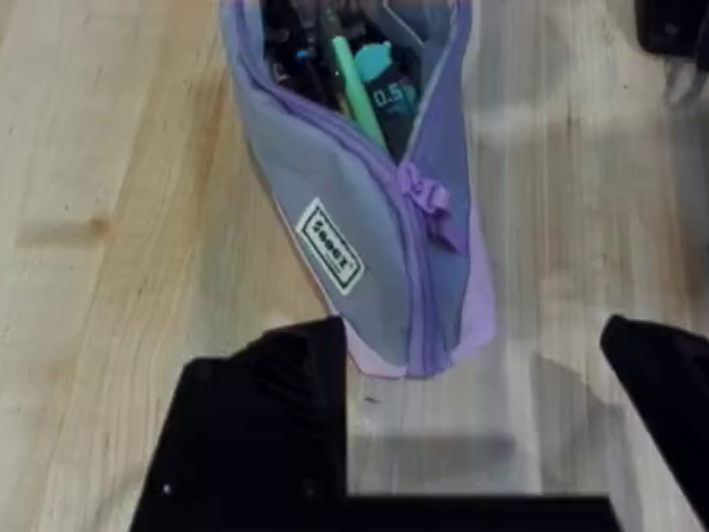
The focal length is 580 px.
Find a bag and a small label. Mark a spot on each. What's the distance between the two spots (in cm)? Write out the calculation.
Bag: pixel (382, 216), depth ≈ 21.4 cm
Small label: pixel (318, 231), depth ≈ 24.8 cm
Gap in the image plane ≈ 2.5 cm
Depth gap = 24.8 - 21.4 = 3.4 cm
Total distance = √(gap in the image plane² + depth gap²) = √(2.5² + 3.4²) = 4.2 cm
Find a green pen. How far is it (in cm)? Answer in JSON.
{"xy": [356, 96], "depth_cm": 28.3}
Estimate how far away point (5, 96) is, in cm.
32.7
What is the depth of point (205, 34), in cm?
34.7
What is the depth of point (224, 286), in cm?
29.3
